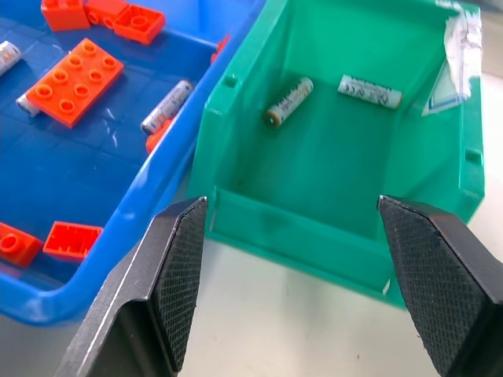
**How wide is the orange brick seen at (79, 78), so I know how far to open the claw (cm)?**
3.9 centimetres.

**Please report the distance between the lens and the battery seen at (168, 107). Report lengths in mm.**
223 millimetres.

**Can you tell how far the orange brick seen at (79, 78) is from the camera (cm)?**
23.1 centimetres.

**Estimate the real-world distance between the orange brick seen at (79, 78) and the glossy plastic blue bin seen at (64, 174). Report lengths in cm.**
7.9 centimetres.

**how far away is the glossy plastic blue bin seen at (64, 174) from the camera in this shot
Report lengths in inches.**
8.0 inches.

